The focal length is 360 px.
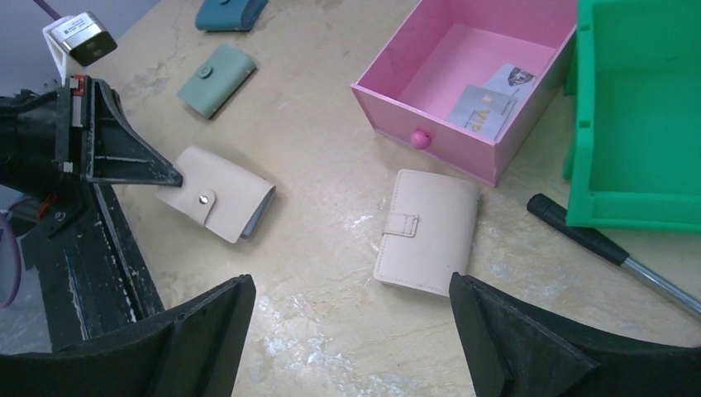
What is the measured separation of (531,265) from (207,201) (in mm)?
324

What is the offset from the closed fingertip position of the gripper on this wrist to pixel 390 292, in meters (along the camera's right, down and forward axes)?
(0.033, 0.046, 0.183)

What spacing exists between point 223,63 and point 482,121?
14.76 inches

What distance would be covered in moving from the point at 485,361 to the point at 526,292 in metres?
0.209

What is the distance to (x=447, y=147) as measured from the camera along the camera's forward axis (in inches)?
12.89

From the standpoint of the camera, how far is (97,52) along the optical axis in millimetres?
362

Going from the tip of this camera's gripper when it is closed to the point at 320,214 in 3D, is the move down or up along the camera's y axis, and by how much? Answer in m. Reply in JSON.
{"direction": "up", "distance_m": 0.023}

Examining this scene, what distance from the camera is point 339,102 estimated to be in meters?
0.442

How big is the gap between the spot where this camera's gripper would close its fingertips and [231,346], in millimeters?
50

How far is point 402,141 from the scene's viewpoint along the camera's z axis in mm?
385

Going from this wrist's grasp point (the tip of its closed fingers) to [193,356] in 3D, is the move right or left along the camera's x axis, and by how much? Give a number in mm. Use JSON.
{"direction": "left", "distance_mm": 40}

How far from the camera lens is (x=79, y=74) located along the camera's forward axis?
0.355 meters

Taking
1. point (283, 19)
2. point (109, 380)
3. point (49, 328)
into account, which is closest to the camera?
point (109, 380)

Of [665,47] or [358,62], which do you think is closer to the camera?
[665,47]

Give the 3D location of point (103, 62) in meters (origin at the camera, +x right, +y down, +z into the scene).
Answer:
(-0.494, -0.273, 0.692)

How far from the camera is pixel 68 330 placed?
0.435 m

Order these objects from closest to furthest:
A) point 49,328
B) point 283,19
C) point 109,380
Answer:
point 109,380 → point 49,328 → point 283,19

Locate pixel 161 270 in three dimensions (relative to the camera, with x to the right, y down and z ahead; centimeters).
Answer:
(-23.7, 8.2, 43.3)

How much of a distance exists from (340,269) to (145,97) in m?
0.475

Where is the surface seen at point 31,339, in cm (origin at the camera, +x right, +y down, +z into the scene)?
(-41.1, 17.3, 44.9)

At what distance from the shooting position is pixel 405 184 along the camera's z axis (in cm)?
32.9

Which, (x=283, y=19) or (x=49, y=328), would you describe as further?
(x=283, y=19)

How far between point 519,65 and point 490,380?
35.5 centimetres

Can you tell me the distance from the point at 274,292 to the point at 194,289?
4.17 inches

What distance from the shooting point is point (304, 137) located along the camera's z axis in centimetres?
43.8

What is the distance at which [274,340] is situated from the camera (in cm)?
34.8

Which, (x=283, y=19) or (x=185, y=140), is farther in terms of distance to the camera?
(x=283, y=19)
